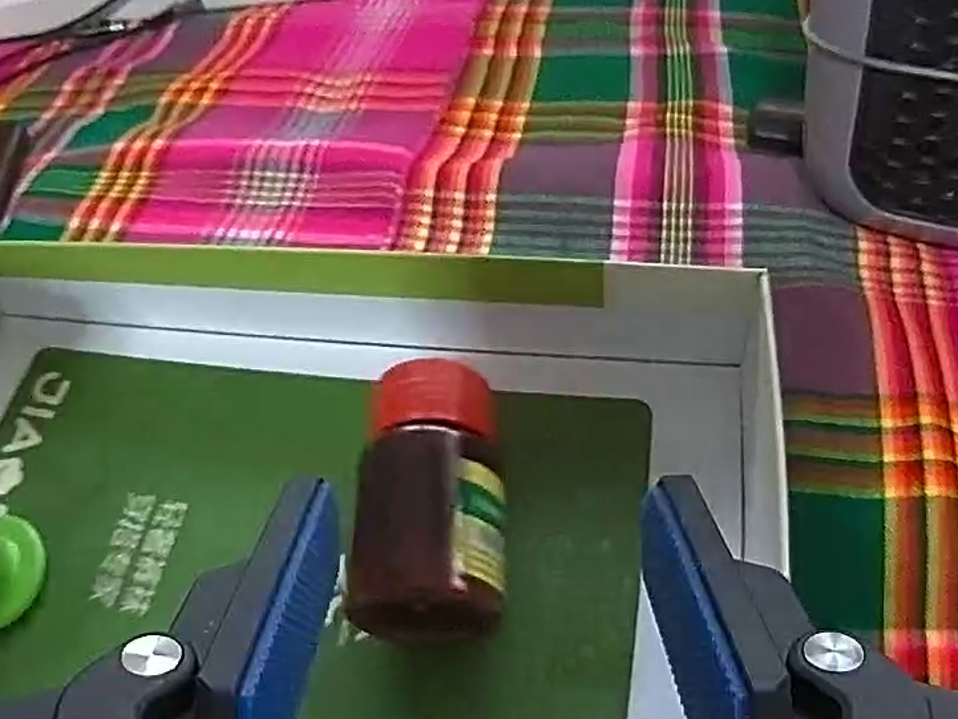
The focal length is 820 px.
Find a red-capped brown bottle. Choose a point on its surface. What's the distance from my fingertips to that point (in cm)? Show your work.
Where the fingertips would meet: pixel (490, 516), depth ≈ 12.9 cm
Red-capped brown bottle: pixel (429, 529), depth ≈ 14.9 cm
Ahead = object depth - fingertip depth = 14.9 - 12.9 = 2.0 cm
Right of the fingertips ≈ -1.1 cm
Down from the fingertips ≈ 0.8 cm
Total distance = √(ahead² + right² + down²) = √(2.0² + (-1.1)² + 0.8²) = 2.4 cm
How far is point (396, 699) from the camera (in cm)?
15.5
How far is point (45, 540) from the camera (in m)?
0.187
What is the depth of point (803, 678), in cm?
7.4
